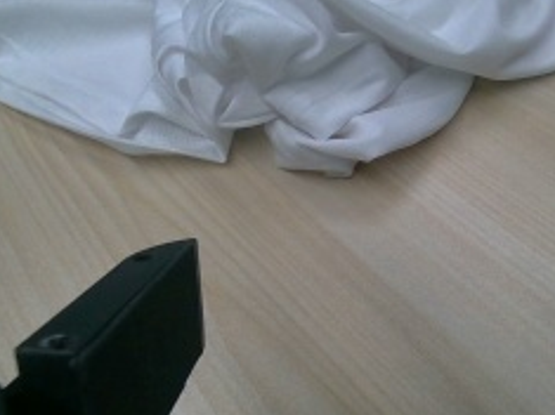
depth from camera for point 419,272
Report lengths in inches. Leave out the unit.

5.8

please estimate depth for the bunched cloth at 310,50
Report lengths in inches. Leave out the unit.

6.2

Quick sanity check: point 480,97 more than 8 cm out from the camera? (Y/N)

Y

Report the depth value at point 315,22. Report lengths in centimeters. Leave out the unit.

16.3

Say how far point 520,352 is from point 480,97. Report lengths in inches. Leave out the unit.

3.9

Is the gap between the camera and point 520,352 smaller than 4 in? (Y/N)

N

